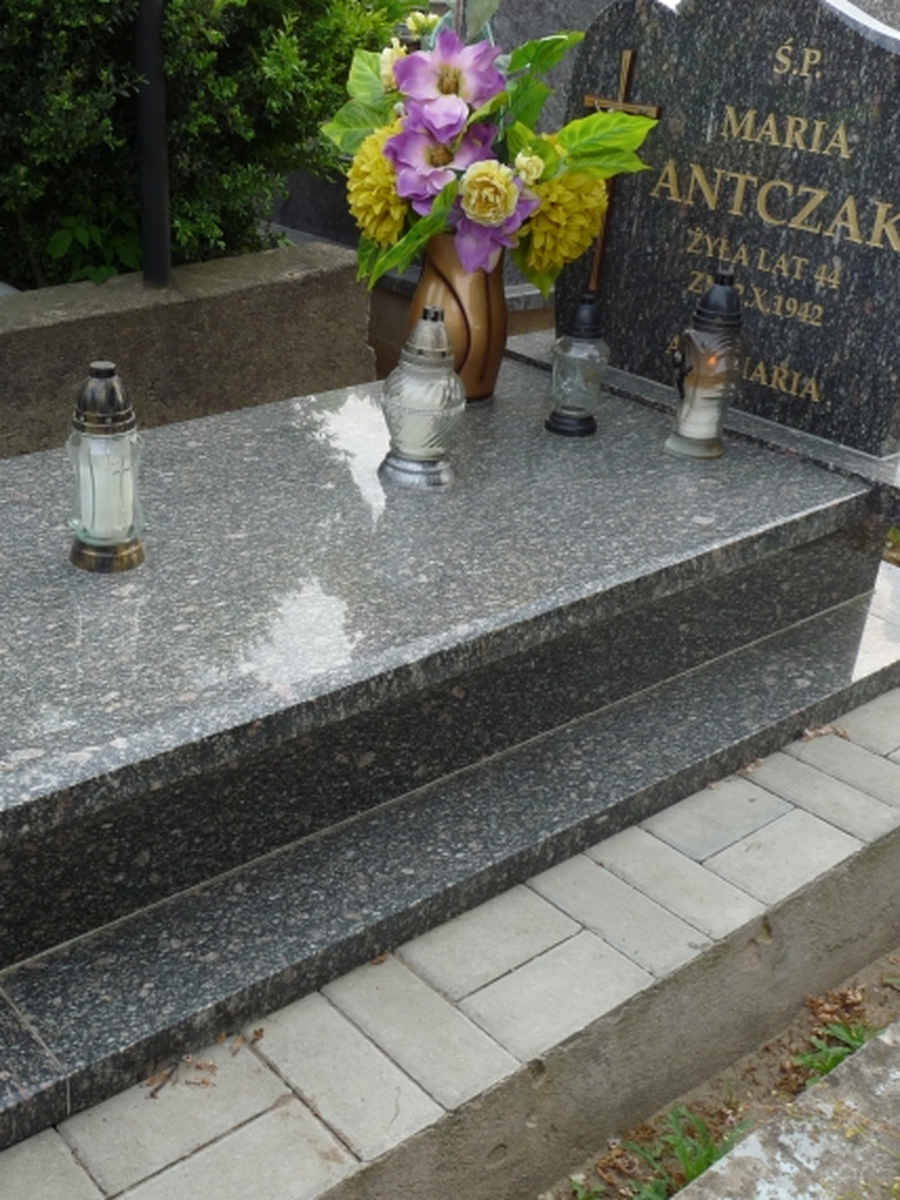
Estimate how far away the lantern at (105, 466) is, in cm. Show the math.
Endpoints: (103, 361), (107, 572)
Physical span ≈ 25.4 cm
Span in the image = √((107 − 103)² + (572 − 361)²) = 211 px
Focal length ≈ 1310 px
Depth = focal length × physical span ÷ span in the image = 1310 × 25.4 ÷ 211 = 157.7 cm
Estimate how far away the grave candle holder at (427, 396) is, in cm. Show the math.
Endpoints: (427, 305), (425, 488)
Physical span ≈ 26.0 cm
Span in the image = √((427 − 425)² + (488 − 305)²) = 183 px
Depth = focal length × physical span ÷ span in the image = 1310 × 26.0 ÷ 183 = 186.1 cm
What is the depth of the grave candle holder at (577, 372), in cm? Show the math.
Endpoints: (588, 290), (571, 437)
Physical span ≈ 23.5 cm
Span in the image = √((588 − 571)² + (437 − 290)²) = 148 px
Depth = focal length × physical span ÷ span in the image = 1310 × 23.5 ÷ 148 = 208.0 cm
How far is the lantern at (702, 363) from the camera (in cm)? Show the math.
Endpoints: (724, 268), (694, 457)
Physical span ≈ 30.1 cm
Span in the image = √((724 − 694)² + (457 − 268)²) = 191 px
Depth = focal length × physical span ÷ span in the image = 1310 × 30.1 ÷ 191 = 206.4 cm
